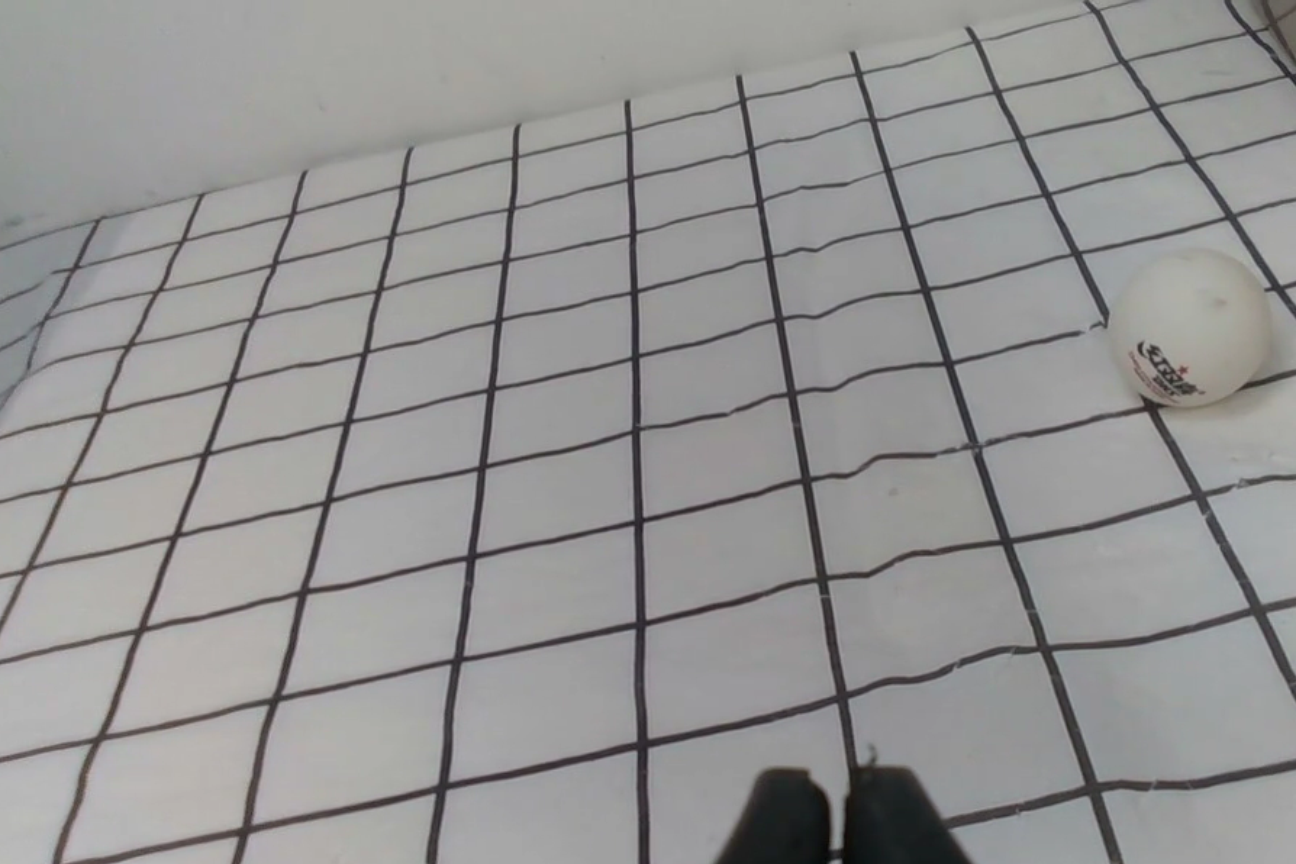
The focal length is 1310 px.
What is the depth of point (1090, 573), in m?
0.307
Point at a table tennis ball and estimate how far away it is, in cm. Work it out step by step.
Location: (1189, 321)
Edges: (1156, 260), (1224, 396)
Size in the image = √((1224 - 1156)² + (396 - 260)²) = 152 px
Real size ≈ 3.8 cm
Distance = focal length · real size / size in the image = 1310 · 3.8 / 152 = 32.8 cm
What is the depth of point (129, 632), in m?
0.353
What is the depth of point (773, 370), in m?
0.389
